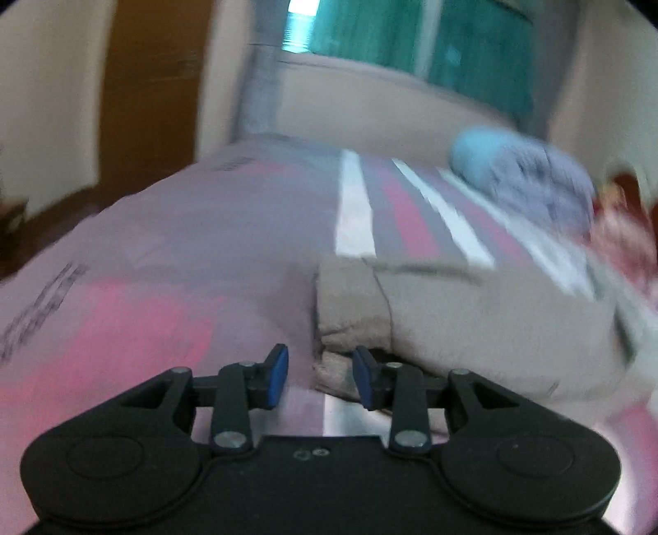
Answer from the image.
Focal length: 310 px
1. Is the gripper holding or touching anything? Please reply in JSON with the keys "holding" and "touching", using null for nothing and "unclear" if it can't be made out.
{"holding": null, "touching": "unclear"}
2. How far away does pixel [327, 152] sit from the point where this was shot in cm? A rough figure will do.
111
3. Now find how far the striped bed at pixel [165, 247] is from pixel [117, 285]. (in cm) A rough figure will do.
9
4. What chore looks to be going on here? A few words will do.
Folding or handling cloth
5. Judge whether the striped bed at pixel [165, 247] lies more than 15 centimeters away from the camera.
Yes.
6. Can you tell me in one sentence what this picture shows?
A black two-fingered gripper with blue tips is in front of a bed with a purple, pink and white sheet, where a folded greyish-beige cloth lies and a rolled-up bluish bundle sits farther back near a curtained window.
